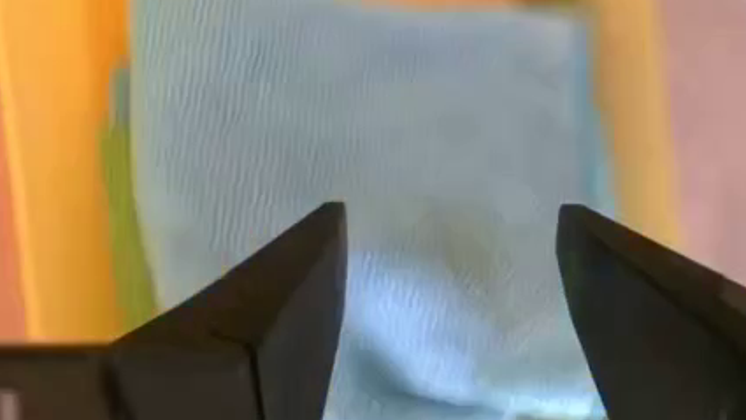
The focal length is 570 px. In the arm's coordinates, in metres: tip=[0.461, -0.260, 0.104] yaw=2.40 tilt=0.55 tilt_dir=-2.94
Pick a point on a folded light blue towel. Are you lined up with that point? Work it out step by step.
Folded light blue towel: at (390, 146)
Spot straight below the gripper: (373, 230)
Offset right in the picture: about 0.007 m
Offset up in the picture: about 0.022 m
Picture right, in the arm's axes = (cos(yaw), sin(yaw)) = (cos(2.40), sin(2.40)) = (-0.737, 0.675)
Picture up, in the arm's axes = (-sin(yaw), cos(yaw)) = (-0.675, -0.737)
Move = offset right * picture right + offset up * picture up = 0.007 * (-0.737, 0.675) + 0.022 * (-0.675, -0.737) = (-0.020, -0.011) m
Goal = tip + move = (0.461, -0.260) + (-0.020, -0.011) = (0.441, -0.271) m
Distance to move = sqrt((-0.020)^2 + (-0.011)^2) = 0.023 m
Lined up (within 0.02 m)? 0.023 >= 0.02, so no
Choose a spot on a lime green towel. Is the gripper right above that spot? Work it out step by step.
Lime green towel: at (120, 225)
Spot straight below the gripper: (373, 230)
Offset right in the picture: about -0.067 m
Offset up in the picture: about -0.001 m
Picture right, in the arm's axes = (cos(yaw), sin(yaw)) = (cos(2.40), sin(2.40)) = (-0.737, 0.675)
Picture up, in the arm's axes = (-sin(yaw), cos(yaw)) = (-0.675, -0.737)
Move = offset right * picture right + offset up * picture up = -0.067 * (-0.737, 0.675) + (-0.001) * (-0.675, -0.737) = (0.050, -0.044) m
Goal = tip + move = (0.461, -0.260) + (0.050, -0.044) = (0.511, -0.304) m
Distance to move = sqrt(0.050^2 + (-0.044)^2) = 0.067 m
Lined up (within 0.02 m)? 0.067 >= 0.02, so no
